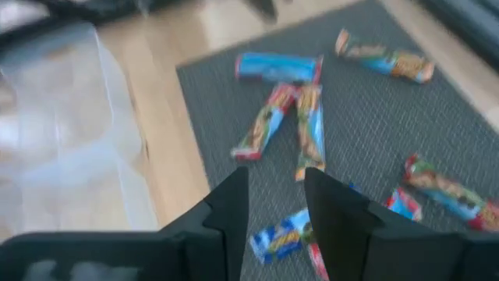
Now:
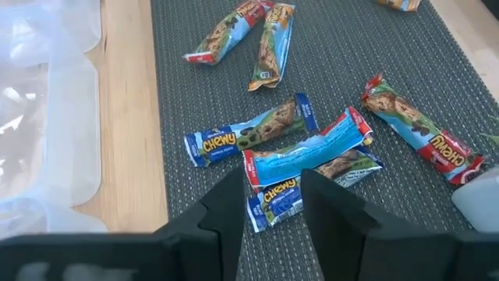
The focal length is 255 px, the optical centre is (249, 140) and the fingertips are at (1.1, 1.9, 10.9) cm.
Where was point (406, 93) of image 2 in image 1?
[439, 162]
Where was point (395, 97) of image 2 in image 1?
[436, 175]
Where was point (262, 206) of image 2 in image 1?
out of view
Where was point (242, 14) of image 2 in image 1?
[276, 106]
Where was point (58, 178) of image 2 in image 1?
out of view
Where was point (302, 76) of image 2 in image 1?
[341, 157]
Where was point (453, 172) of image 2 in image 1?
out of view
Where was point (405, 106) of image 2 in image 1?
[447, 184]
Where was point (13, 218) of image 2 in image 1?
out of view
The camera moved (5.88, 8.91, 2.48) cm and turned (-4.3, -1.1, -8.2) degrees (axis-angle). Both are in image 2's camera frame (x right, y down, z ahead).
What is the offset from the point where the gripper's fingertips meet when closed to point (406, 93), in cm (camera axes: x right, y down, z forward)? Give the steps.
Same point in image 1: (439, 162)
Lens distortion: small
With the camera's turn undone = (439, 162) rotated by (4.3, 1.1, 8.2) degrees = (441, 170)
Disparity in y = 170 - 93 = 77 px
Pixels from centre = 170 - 140 = 30 px
Depth = (focal length * move down - pixels from centre * move ahead) / disparity = (255 * 8.91 - 30 * 2.48) / 77 = (2272.05 - 74.4) / 77 = 2197.65 / 77 = 28.5 cm
Right of the camera ≈ 17.8 cm
Down from the camera ≈ -5.4 cm
From the fingertips = (right, down, depth) - fingertips = (17.8, -5.4, 28.5) - (1.1, 1.9, 10.9) = (16.7, -7.3, 17.6) cm
Would closing now pinch that exact spot? no
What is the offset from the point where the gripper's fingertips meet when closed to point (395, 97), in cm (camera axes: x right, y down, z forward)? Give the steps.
Same point in image 1: (436, 175)
Lens distortion: small
With the camera's turn undone = (436, 175) rotated by (4.3, 1.1, 8.2) degrees = (436, 183)
Disparity in y = 183 - 97 = 86 px
Pixels from centre = 183 - 140 = 43 px
Depth = (focal length * move down - pixels from centre * move ahead) / disparity = (255 * 8.91 - 43 * 2.48) / 86 = (2272.05 - 106.64) / 86 = 2165.41 / 86 = 25.2 cm
Right of the camera ≈ 14.7 cm
Down from the camera ≈ -4.3 cm
From the fingertips = (right, down, depth) - fingertips = (14.7, -4.3, 25.2) - (1.1, 1.9, 10.9) = (13.6, -6.2, 14.3) cm
Would closing now pinch that exact spot? no
